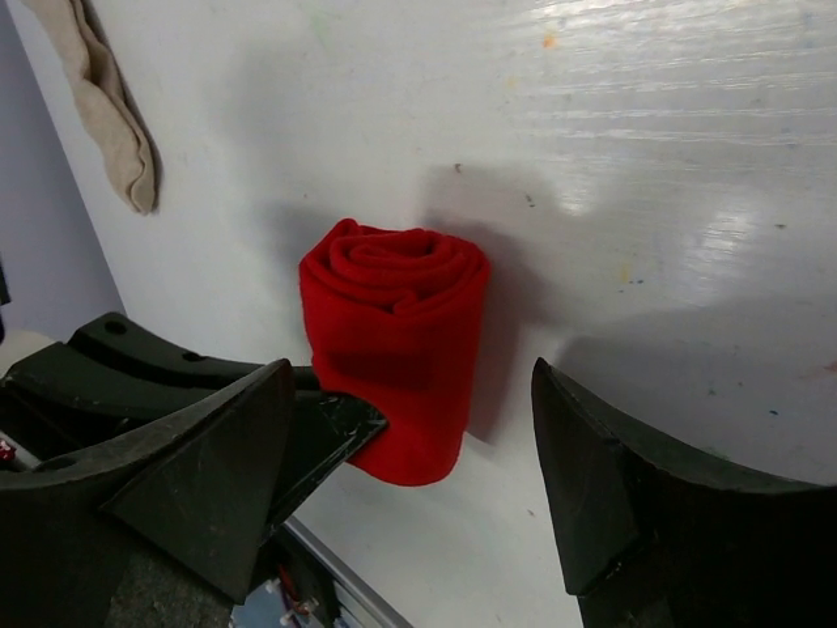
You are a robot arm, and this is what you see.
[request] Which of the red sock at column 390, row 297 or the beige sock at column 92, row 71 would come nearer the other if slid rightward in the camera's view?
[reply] The beige sock.
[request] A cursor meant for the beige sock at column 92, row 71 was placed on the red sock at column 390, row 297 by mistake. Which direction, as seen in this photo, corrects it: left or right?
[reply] Left.
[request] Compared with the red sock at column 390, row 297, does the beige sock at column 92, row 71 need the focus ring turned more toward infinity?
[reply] Yes.
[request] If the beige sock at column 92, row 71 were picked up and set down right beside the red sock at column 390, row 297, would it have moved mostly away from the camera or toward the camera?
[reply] Toward the camera.
